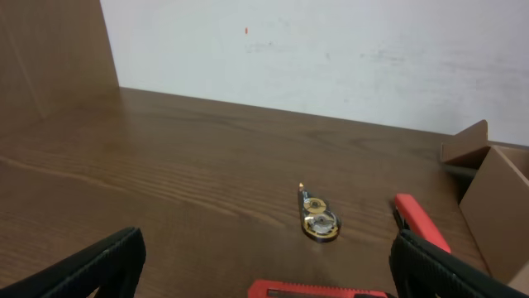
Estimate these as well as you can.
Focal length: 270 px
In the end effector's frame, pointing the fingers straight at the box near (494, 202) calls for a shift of 26.0 cm right and 11.4 cm down.
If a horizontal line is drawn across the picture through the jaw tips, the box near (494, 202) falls above it.
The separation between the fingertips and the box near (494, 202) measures 33.3 cm.
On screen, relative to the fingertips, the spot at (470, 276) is lower.
